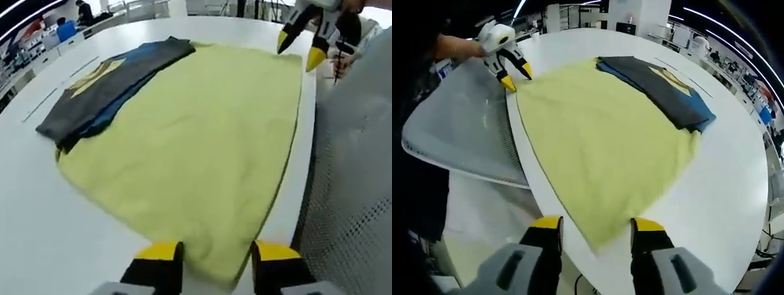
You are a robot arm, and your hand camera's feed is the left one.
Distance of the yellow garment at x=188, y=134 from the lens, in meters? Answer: About 0.187 meters from the camera.
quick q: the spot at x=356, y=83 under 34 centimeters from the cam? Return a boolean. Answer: True
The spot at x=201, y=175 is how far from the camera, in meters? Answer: That's 0.154 meters.
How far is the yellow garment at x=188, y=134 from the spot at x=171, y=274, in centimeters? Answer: approx 13.5 centimeters
